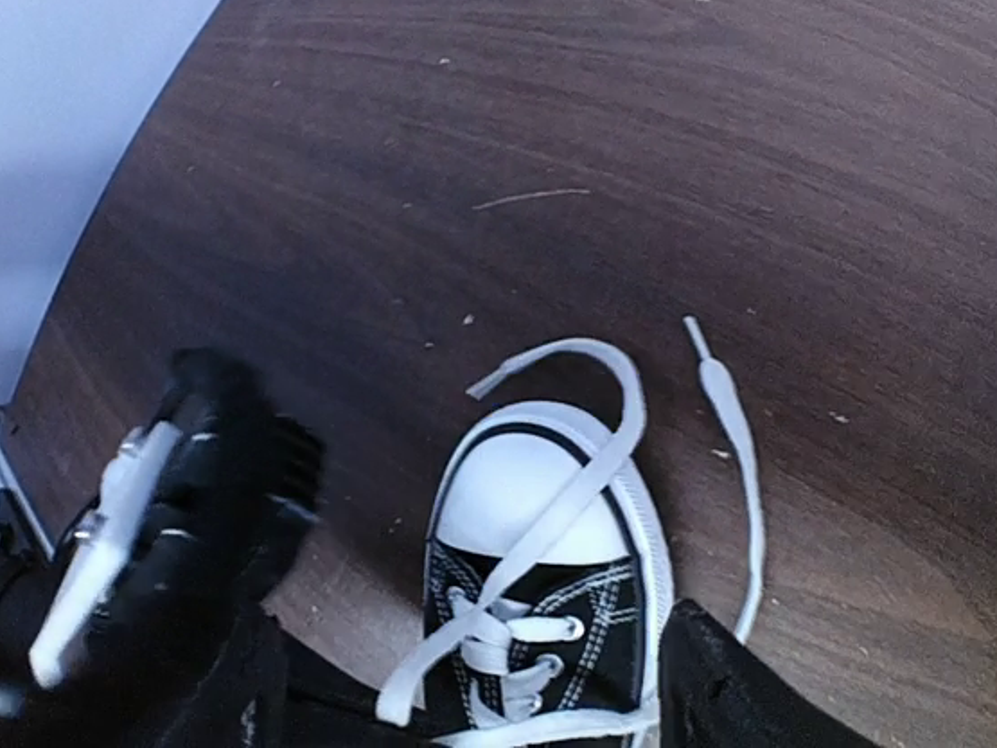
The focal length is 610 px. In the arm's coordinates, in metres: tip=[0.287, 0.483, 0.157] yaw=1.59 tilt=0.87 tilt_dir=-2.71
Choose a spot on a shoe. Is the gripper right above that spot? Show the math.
Shoe: at (547, 551)
Spot straight below the gripper: (609, 582)
Error right in the picture ≈ -0.020 m
Error up in the picture ≈ 0.012 m
Picture right, in the arm's axes = (cos(yaw), sin(yaw)) = (cos(1.59), sin(1.59)) = (-0.019, 1.000)
Picture up, in the arm's axes = (-sin(yaw), cos(yaw)) = (-1.000, -0.019)
Move = error right × picture right + error up × picture up = -0.020 × (-0.019, 1.000) + 0.012 × (-1.000, -0.019) = (-0.012, -0.020) m
Target = tip + move = (0.287, 0.483) + (-0.012, -0.020) = (0.275, 0.463) m
Distance to move = √((-0.012)² + (-0.020)²) = 0.023 m
Lined up (within 0.02 m)? 0.023 ≥ 0.02, so no
